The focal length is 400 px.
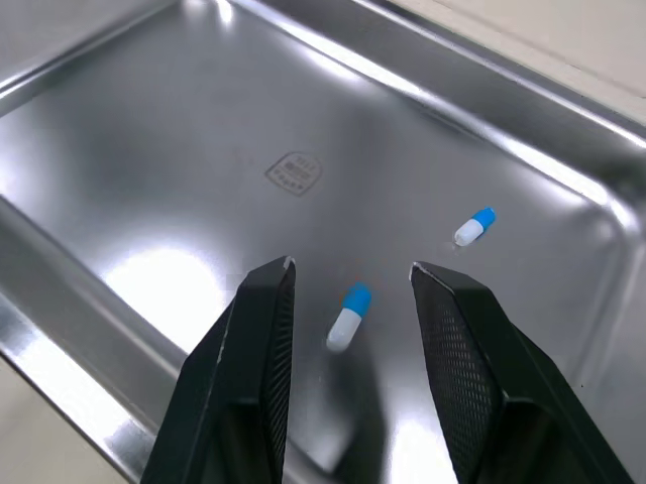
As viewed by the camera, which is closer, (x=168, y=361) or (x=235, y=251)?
(x=168, y=361)

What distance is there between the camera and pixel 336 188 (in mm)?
167

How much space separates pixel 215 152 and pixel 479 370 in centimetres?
14.4

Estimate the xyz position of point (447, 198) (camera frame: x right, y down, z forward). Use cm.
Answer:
(5.3, -2.0, 16.9)

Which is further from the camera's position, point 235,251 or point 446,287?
point 235,251

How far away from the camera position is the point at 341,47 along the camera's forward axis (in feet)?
0.693

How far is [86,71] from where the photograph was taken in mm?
190

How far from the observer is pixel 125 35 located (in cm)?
20.2

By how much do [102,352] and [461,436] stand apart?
0.102 meters

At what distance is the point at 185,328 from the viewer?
131mm

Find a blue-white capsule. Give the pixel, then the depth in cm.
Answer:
[345, 317], 13.6 cm

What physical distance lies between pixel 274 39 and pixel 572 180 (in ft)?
0.550

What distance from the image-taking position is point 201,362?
0.209 ft

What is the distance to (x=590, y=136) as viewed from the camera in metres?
0.174

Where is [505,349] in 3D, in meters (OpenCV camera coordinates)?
(0.029, 0.017, 0.062)

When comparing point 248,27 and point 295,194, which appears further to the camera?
point 248,27

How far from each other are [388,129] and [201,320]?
121 mm

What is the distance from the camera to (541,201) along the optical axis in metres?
0.173
